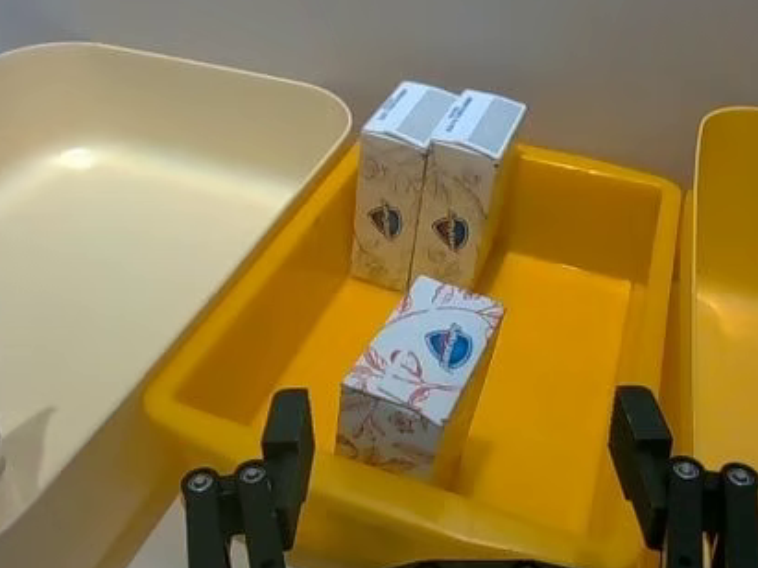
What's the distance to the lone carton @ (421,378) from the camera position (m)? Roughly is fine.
About 0.23 metres.
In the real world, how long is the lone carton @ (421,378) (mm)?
About 69 millimetres.
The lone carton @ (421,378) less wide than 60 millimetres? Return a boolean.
True
